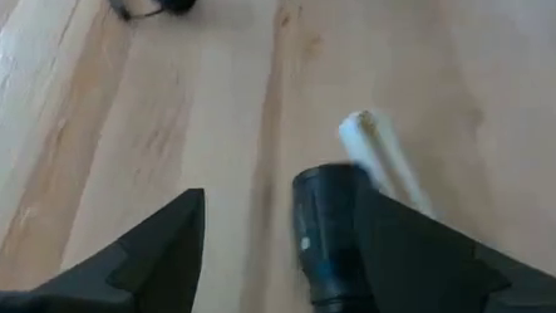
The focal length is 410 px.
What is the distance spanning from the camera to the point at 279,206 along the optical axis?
0.579 ft

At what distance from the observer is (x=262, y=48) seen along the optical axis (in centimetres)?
22.2

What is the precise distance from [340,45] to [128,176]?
130 millimetres

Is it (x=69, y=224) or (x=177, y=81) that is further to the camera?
(x=177, y=81)

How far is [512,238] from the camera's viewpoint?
17.0cm

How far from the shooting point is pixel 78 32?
231 millimetres

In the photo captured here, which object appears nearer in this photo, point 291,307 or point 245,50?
point 291,307

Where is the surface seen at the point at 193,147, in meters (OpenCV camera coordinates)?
(-0.040, -0.004, 0.192)

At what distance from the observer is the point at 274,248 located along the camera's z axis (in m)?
0.17

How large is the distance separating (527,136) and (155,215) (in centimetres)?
17.6

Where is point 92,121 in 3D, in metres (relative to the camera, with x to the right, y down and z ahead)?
(-0.095, -0.018, 0.200)

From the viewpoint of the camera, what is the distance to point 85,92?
209mm

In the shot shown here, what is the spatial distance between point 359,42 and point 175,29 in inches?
4.15

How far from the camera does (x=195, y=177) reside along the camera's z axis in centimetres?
18.4

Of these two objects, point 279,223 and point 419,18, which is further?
point 419,18

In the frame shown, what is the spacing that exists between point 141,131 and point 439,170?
0.14 metres

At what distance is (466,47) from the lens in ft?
0.72

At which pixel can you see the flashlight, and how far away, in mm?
(329, 244), 150 mm
